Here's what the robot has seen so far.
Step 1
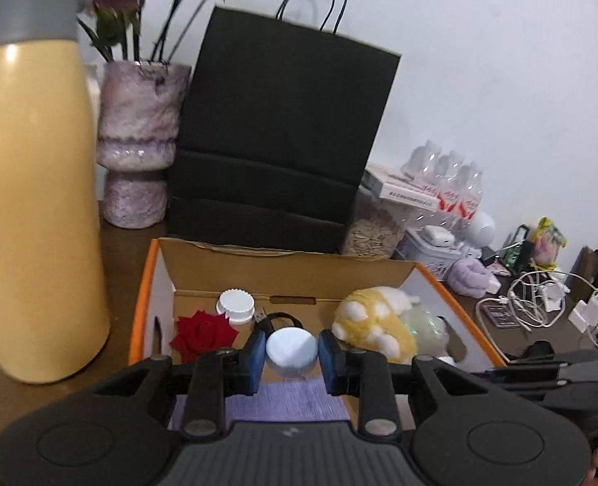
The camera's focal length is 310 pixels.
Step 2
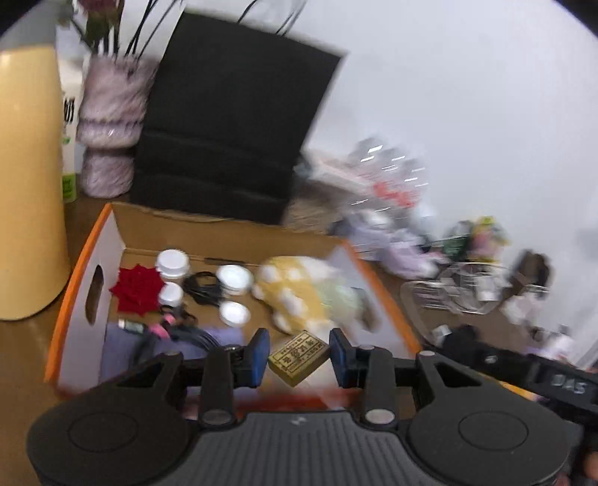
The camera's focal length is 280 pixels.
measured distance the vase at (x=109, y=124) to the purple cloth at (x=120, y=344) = 30 cm
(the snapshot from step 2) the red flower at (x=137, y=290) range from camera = 24 cm
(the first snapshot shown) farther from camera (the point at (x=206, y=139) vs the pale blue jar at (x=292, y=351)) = the point at (x=206, y=139)
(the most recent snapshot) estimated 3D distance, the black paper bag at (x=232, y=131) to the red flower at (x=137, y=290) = 25 cm
